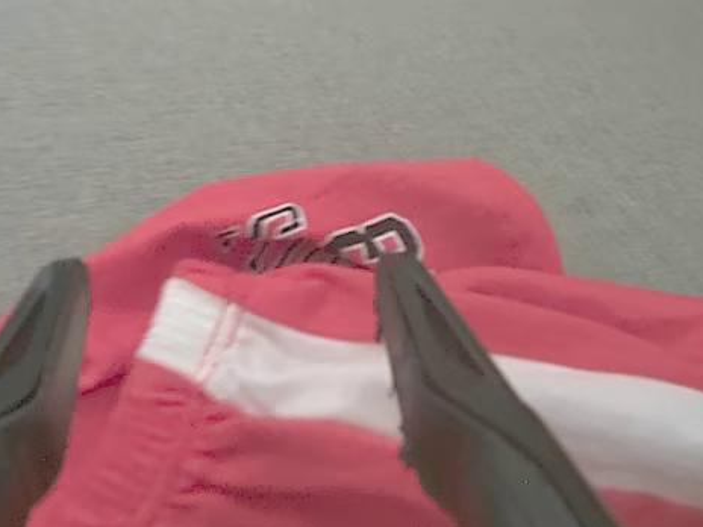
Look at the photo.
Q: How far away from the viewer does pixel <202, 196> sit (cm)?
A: 18.8
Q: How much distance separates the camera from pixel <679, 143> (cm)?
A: 35.1
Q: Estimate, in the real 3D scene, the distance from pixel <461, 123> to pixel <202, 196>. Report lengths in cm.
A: 15.3
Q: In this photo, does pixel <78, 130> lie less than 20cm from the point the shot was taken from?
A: No
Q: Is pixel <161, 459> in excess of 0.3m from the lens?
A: No
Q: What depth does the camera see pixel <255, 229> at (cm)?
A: 18.4
